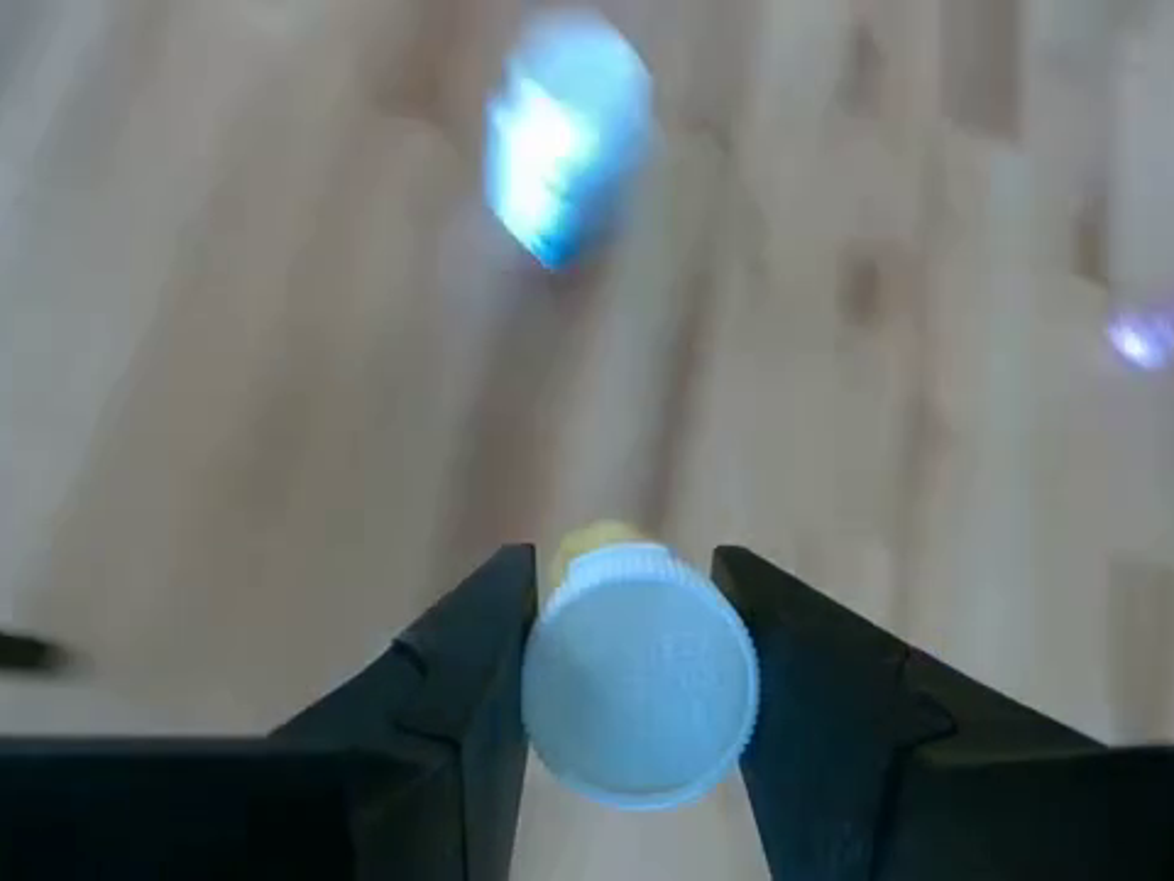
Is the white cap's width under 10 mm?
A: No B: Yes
A
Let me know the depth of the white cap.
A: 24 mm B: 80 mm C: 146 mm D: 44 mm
B
